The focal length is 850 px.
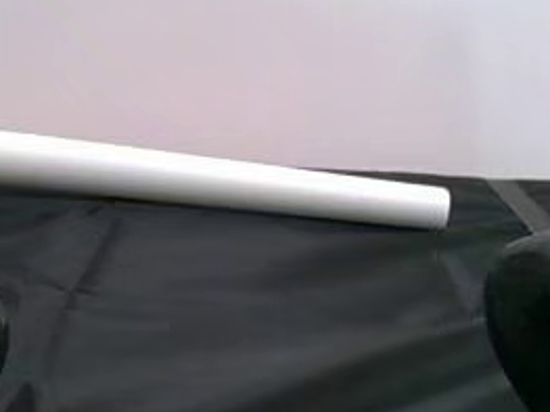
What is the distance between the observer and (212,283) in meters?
0.437

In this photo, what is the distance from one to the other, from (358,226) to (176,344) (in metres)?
0.194

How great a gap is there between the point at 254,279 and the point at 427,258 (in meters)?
0.109

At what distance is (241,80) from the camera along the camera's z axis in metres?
0.723

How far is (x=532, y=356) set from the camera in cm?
9.6

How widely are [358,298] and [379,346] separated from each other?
5.2cm

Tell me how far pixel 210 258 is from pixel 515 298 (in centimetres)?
37.6

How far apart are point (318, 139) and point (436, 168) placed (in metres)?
0.106

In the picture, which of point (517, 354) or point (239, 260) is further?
point (239, 260)

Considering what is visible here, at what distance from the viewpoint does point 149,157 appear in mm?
544

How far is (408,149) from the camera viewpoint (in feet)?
2.469

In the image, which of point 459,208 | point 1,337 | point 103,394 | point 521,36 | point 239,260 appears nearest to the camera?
point 1,337

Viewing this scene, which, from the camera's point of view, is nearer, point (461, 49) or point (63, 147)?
point (63, 147)

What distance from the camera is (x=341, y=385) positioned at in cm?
34.8

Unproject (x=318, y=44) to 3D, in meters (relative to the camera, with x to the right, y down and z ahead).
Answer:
(0.035, -0.135, 0.720)

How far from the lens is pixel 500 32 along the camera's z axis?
2.405ft

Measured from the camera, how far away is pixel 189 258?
1.531 feet

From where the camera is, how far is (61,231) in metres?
0.485

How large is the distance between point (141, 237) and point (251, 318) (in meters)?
0.117

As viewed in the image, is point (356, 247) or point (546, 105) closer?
point (356, 247)

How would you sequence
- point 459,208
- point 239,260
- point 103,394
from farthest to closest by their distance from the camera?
point 459,208 > point 239,260 > point 103,394

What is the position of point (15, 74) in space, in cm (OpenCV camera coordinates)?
(-22.3, -11.3, 70.5)

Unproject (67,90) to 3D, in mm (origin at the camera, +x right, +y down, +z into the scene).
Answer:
(-179, -99, 713)
